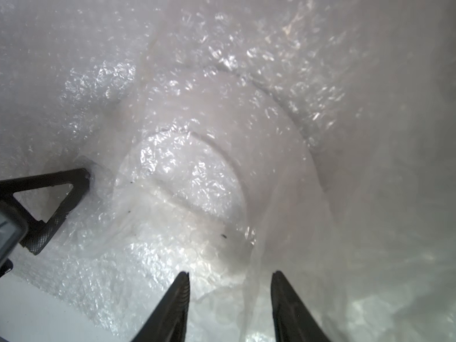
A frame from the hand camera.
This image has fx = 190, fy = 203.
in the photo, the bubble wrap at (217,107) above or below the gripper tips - above
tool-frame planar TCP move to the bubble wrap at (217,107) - 1.0 cm to the left and 6.6 cm up
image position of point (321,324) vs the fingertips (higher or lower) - lower
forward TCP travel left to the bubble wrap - 6.9 cm
